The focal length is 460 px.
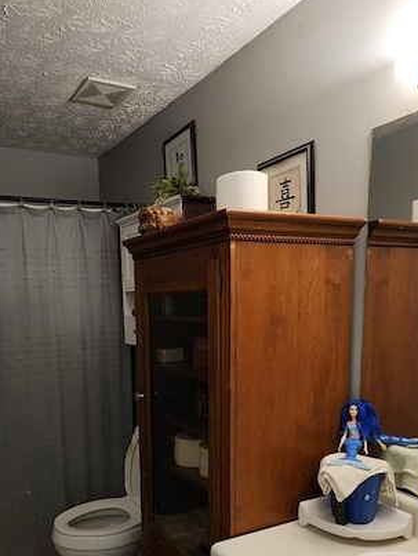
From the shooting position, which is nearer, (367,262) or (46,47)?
(367,262)

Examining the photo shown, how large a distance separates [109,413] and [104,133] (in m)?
1.55

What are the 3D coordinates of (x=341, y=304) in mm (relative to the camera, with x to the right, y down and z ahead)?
(385, 98, 1458)

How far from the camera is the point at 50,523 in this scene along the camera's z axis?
223 centimetres

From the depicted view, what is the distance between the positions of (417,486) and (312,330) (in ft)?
1.68

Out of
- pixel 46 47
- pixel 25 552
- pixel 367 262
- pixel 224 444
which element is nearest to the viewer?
pixel 224 444

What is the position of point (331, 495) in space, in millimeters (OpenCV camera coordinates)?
(335, 604, 1222)

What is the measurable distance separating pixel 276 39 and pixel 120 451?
6.82 feet

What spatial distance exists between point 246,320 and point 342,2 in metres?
0.98

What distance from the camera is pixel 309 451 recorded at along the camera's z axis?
1.36 meters

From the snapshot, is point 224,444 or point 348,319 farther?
point 348,319

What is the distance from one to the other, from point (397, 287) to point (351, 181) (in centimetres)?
36

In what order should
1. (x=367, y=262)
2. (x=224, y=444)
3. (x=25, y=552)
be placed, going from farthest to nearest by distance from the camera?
(x=25, y=552), (x=367, y=262), (x=224, y=444)

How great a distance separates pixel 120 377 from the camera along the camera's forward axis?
2585 millimetres

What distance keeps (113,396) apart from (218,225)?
163 centimetres

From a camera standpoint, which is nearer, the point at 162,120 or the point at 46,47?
the point at 46,47

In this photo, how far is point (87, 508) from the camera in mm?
2132

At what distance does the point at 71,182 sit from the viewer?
9.87 feet

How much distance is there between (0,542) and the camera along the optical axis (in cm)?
207

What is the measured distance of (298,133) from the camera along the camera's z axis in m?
1.72

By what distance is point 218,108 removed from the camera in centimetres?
206

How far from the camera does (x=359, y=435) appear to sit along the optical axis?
1349mm

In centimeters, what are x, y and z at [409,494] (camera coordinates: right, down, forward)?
(55, 61, 128)
